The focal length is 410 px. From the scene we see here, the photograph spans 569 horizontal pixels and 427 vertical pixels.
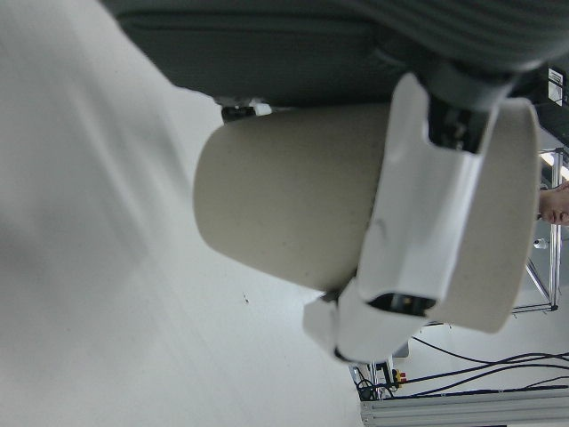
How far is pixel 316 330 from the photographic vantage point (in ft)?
0.394

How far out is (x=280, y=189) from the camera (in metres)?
0.115

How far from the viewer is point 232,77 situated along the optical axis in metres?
0.093

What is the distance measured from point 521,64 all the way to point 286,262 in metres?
0.077

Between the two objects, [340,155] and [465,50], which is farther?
[340,155]

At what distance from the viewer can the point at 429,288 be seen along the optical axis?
0.271 feet

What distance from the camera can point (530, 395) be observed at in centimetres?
79.9

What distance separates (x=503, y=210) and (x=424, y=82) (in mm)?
37

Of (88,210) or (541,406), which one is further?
(541,406)

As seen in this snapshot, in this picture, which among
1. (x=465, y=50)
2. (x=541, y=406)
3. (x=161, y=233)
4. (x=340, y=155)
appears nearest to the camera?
(x=465, y=50)

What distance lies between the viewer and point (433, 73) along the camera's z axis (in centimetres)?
7.2

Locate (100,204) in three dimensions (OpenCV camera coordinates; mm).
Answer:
(-96, -4, 211)

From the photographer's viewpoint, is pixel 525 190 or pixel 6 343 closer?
pixel 525 190

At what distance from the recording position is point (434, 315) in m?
0.101

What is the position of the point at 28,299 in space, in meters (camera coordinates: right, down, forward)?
(-0.101, 0.034, 0.161)

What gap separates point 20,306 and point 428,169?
0.158 meters

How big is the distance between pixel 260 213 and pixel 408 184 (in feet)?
0.170

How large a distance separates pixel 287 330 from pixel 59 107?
36.0 cm

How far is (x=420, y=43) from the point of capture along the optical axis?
66 mm

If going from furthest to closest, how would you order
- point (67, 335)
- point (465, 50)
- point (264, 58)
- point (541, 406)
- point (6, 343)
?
1. point (541, 406)
2. point (67, 335)
3. point (6, 343)
4. point (264, 58)
5. point (465, 50)

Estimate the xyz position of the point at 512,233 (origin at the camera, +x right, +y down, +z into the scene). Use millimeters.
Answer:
(50, 5, 92)

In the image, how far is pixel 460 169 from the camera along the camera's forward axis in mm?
74

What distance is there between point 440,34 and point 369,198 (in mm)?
47
